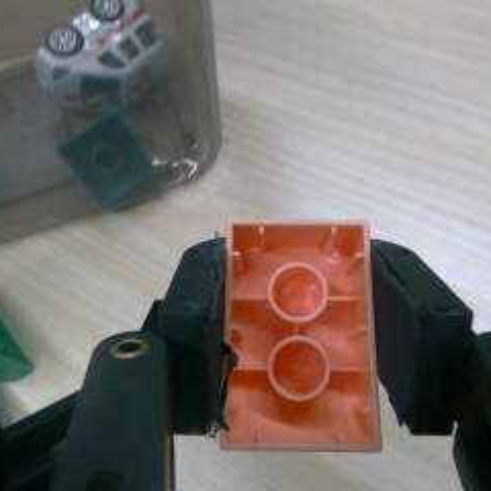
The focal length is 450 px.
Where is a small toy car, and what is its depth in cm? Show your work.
Location: (99, 60)
Edge pixels: (52, 93), (153, 23)
Apparent span = sqrt((153 - 52)^2 + (93 - 23)^2) = 123 px
Actual span ≈ 6.1 cm
Distance = focal length * actual span / apparent span = 450 * 6.1 / 123 = 22.3 cm
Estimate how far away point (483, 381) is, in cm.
6.4
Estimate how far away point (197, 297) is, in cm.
7.7
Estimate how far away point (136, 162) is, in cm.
20.3
